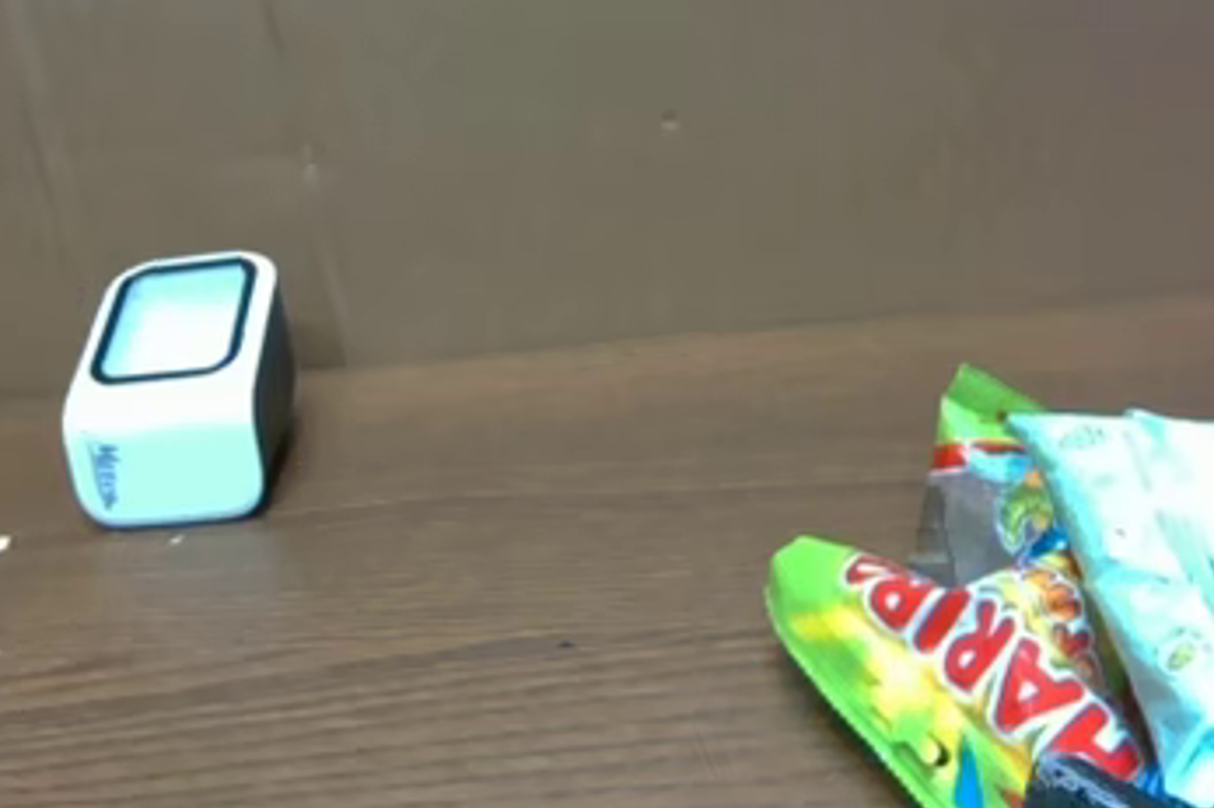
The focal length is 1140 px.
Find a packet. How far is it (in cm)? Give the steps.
Pixel: (960, 669)
Opposite edges: (865, 738), (1062, 581)
Size in pixels = sqrt((1062 - 865)^2 + (738 - 581)^2) = 252 px
Physical size ≈ 6.8 cm
Depth = focal length * physical size / size in pixels = 1140 * 6.8 / 252 = 30.8 cm
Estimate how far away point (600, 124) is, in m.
0.579
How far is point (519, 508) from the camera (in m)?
0.487
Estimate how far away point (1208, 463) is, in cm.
28.6
